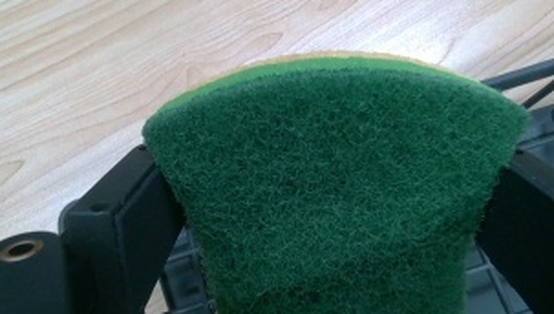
Which of pixel 127,199 and pixel 143,79 is the camera farther from?
a: pixel 127,199
b: pixel 143,79
Answer: b
Which one is closer up, pixel 116,307 or pixel 267,31?
a: pixel 116,307
b: pixel 267,31
Answer: a
How far apart are pixel 211,123 and pixel 262,103 in real space, point to point?
a: 10 mm
b: 22 mm
Answer: a
is pixel 481,77 further away than 100 mm from cam
a: Yes
b: No
Answer: a
What is the distance between the camera and pixel 262,103?
a: 46 mm
b: 71 mm
Answer: b
How far does pixel 481,77 sit from pixel 116,307?
a: 224 mm
b: 22 mm
c: 48 mm
d: 104 mm
Answer: a
How far is pixel 267,31 away from pixel 143,79?
a: 143 mm
b: 259 mm
c: 79 mm
Answer: c
